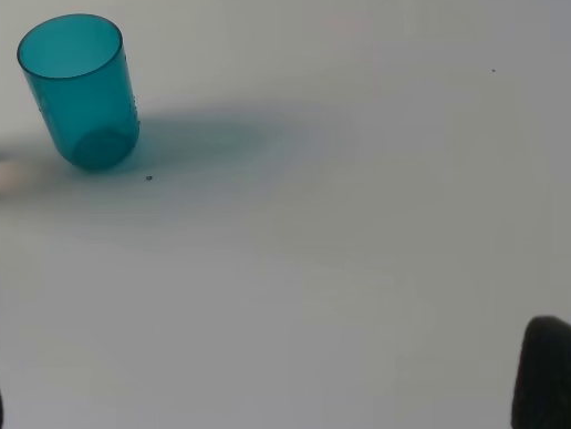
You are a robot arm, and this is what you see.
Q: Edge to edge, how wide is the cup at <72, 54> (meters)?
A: 0.063
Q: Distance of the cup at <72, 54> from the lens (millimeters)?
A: 491
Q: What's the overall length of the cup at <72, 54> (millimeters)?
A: 109
